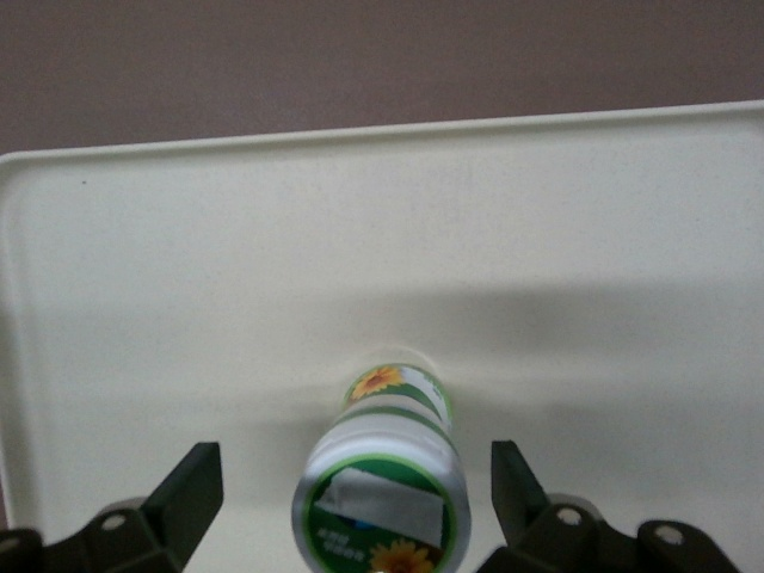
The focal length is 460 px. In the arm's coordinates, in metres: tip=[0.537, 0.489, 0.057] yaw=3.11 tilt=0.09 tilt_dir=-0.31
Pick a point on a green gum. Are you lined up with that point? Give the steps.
Green gum: pixel (384, 476)
Spot straight below the gripper: (358, 445)
Offset right in the image ≈ 0.011 m
Offset up in the image ≈ 0.001 m
Image right, in the arm's axes = (cos(yaw), sin(yaw)) = (cos(3.11), sin(3.11)) = (-1.000, 0.032)
Image up, in the arm's axes = (-sin(yaw), cos(yaw)) = (-0.032, -1.000)
Move = offset right × image right + offset up × image up = 0.011 × (-1.000, 0.032) + 0.001 × (-0.032, -1.000) = (-0.011, -0.001) m
Goal = tip + move = (0.537, 0.489) + (-0.011, -0.001) = (0.526, 0.488) m
Distance to move = √((-0.011)² + (-0.001)²) = 0.011 m
Lined up (within 0.02 m)? 0.011 < 0.02, so yes
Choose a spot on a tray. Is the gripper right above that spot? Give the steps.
Tray: pixel (179, 275)
Spot straight below the gripper: (358, 445)
Offset right in the image ≈ -0.094 m
Offset up in the image ≈ 0.053 m
Image right, in the arm's axes = (cos(yaw), sin(yaw)) = (cos(3.11), sin(3.11)) = (-1.000, 0.032)
Image up, in the arm's axes = (-sin(yaw), cos(yaw)) = (-0.032, -1.000)
Move = offset right × image right + offset up × image up = -0.094 × (-1.000, 0.032) + 0.053 × (-0.032, -1.000) = (0.092, -0.056) m
Goal = tip + move = (0.537, 0.489) + (0.092, -0.056) = (0.629, 0.433) m
Distance to move = √(0.092² + (-0.056)²) = 0.108 m
Lined up (within 0.02 m)? 0.108 ≥ 0.02, so no
